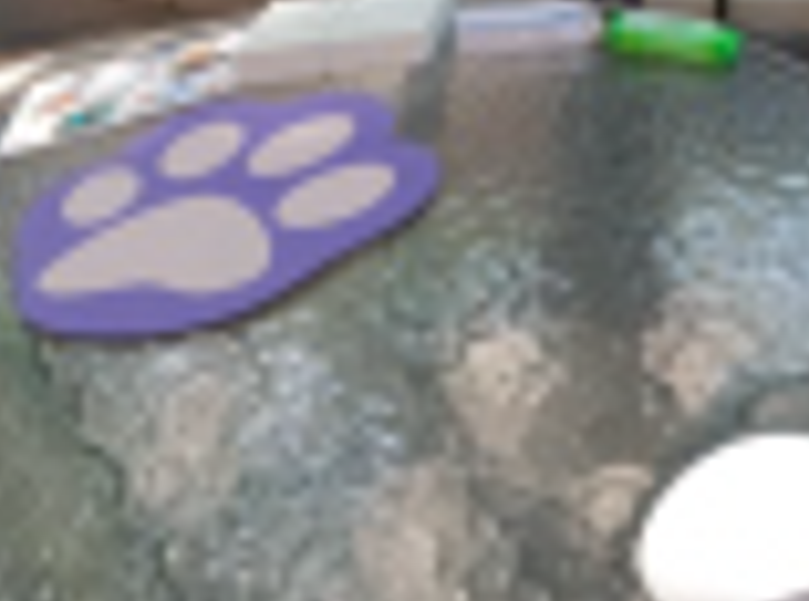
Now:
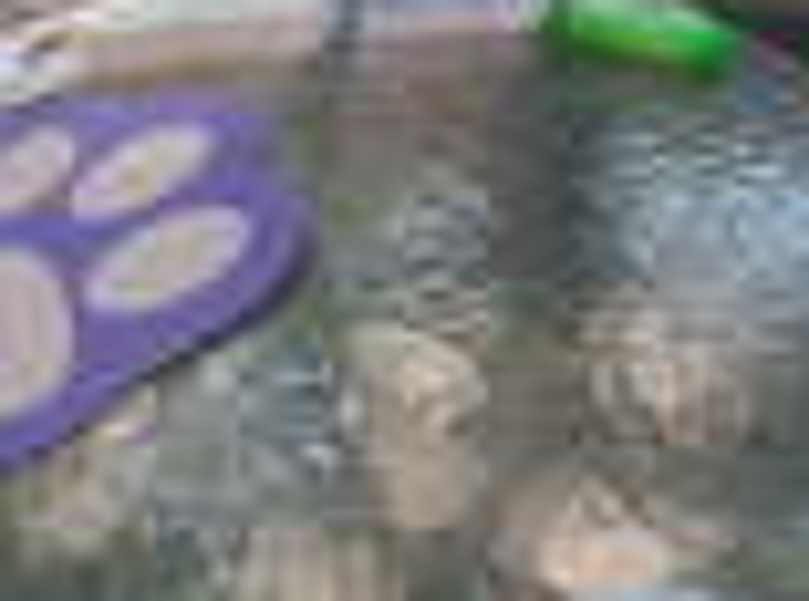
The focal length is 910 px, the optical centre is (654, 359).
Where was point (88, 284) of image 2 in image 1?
[276, 212]
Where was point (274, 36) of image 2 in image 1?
[393, 51]
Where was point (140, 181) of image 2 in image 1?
[303, 150]
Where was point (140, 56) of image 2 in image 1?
[283, 69]
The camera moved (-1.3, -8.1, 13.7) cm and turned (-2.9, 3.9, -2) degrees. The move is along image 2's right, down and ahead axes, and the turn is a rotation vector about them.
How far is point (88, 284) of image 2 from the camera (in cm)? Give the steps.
Same point in image 1: (276, 212)
Lens distortion: too large to triangulate
Estimated depth ~ 30.1 cm
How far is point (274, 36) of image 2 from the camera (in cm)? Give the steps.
Same point in image 1: (393, 51)
Lens distortion: too large to triangulate
Estimated depth ~ 44.0 cm
